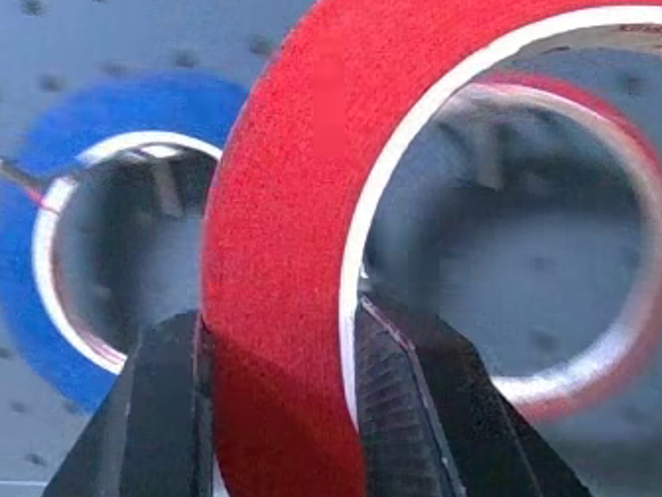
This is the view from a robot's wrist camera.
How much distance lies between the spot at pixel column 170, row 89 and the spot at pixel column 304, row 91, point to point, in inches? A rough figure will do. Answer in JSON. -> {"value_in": 5}
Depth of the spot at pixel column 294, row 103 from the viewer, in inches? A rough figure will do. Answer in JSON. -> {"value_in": 4}
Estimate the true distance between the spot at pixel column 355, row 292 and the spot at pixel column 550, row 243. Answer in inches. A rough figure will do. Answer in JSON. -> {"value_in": 5}
